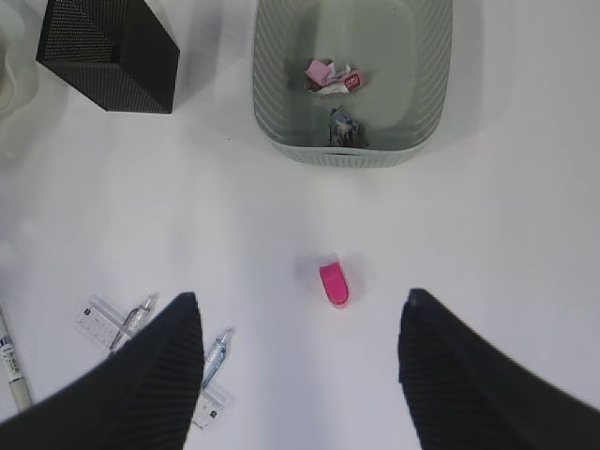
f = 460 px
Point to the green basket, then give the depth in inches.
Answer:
273,112, 17 in
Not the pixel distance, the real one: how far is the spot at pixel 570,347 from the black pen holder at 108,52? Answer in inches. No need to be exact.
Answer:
20
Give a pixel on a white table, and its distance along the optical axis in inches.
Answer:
525,235, 16 in
